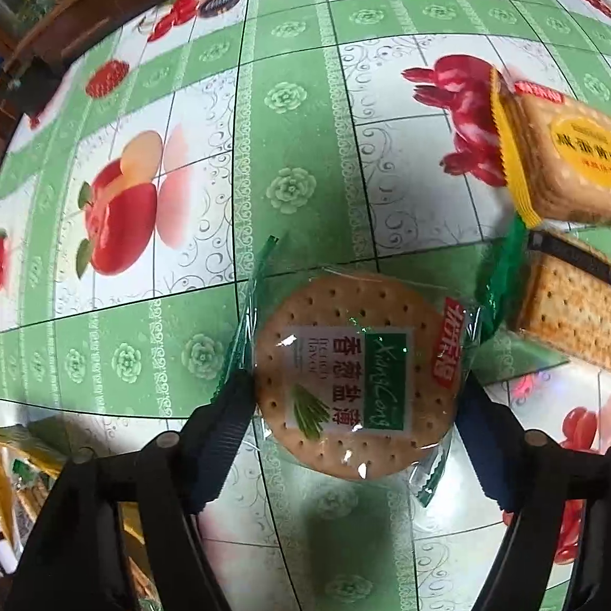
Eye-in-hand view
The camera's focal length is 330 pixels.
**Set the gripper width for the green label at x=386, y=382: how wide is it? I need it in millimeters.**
About 13 millimeters across.

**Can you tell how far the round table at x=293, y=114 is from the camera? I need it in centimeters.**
Its depth is about 14.1 centimeters.

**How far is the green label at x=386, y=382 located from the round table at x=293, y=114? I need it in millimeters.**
It's about 127 millimeters.

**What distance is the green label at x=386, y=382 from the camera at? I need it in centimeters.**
About 9.8 centimeters from the camera.

